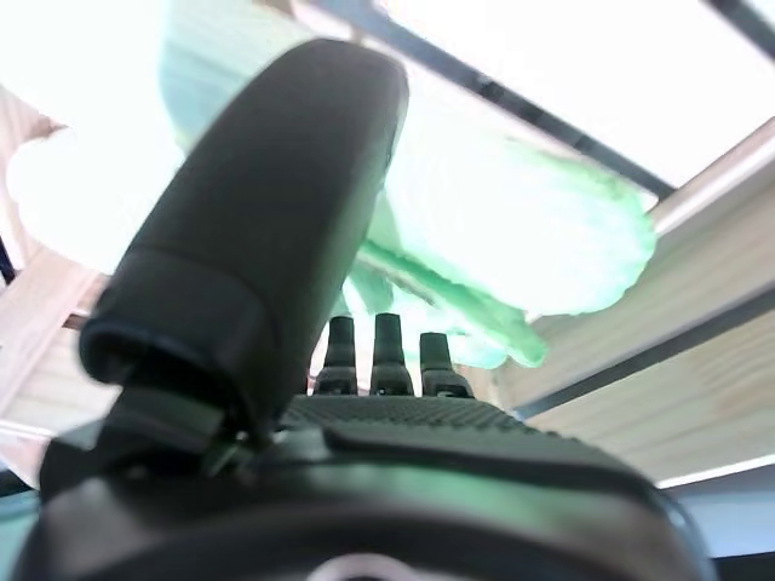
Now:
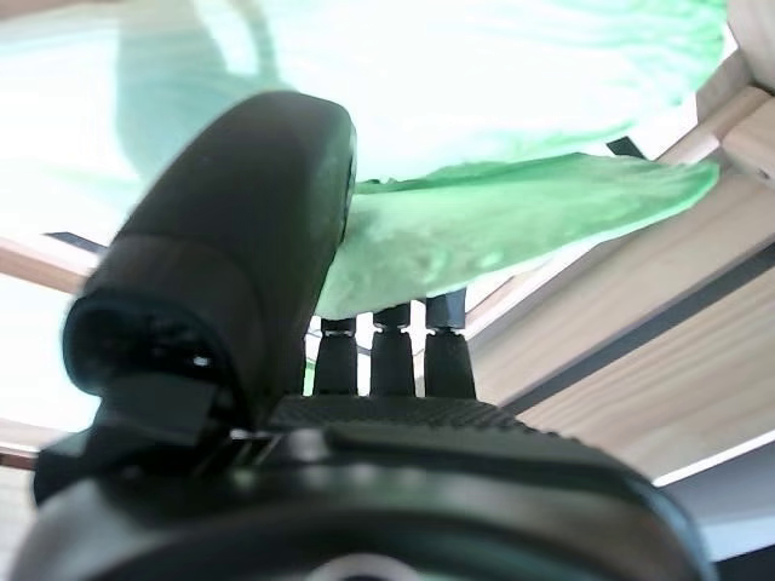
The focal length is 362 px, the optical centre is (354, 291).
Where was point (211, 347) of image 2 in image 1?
on the gripper
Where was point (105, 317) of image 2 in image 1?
on the gripper
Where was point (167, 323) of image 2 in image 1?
on the gripper
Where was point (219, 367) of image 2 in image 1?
on the gripper
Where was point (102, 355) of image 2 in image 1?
on the gripper
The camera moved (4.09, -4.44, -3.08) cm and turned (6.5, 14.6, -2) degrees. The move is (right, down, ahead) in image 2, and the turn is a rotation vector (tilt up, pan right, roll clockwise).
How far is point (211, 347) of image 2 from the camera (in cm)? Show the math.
In image 1: it moves with the camera, so can't triangulate
Estimated depth ≈ 5.6 cm
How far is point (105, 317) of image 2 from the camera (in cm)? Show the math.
In image 1: it moves with the camera, so can't triangulate
Estimated depth ≈ 5.4 cm
